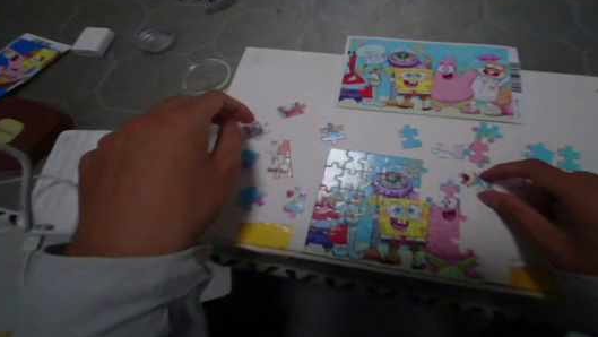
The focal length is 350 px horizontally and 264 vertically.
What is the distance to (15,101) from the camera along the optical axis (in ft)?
1.570

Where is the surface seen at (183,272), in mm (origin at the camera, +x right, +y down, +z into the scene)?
(-53, 60, 189)

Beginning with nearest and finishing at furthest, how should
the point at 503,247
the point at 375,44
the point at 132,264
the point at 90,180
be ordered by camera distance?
1. the point at 132,264
2. the point at 90,180
3. the point at 503,247
4. the point at 375,44

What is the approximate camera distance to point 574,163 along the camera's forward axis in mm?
267

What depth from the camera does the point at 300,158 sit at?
0.965 ft

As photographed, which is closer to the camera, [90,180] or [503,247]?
[90,180]

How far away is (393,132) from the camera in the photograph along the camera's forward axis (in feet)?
0.944

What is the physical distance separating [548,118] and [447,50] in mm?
114

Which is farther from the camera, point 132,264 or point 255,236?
point 255,236

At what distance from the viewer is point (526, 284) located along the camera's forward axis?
264 mm

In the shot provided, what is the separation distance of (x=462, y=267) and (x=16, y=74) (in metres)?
0.620

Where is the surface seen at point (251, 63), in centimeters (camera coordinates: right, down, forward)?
(-4.6, -13.0, 31.5)

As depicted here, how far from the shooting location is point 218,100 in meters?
0.227

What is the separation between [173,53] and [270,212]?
359 mm

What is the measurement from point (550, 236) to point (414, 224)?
0.083m

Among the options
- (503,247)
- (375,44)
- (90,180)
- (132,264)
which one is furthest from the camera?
(375,44)

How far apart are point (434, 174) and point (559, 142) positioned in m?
0.106

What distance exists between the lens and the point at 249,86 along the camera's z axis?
1.020ft

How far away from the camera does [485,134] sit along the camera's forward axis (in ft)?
0.918

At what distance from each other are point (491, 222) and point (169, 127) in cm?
23.8

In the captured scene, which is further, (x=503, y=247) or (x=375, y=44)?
(x=375, y=44)

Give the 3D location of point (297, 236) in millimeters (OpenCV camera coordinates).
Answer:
(0, 62, 285)

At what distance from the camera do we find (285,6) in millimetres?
479
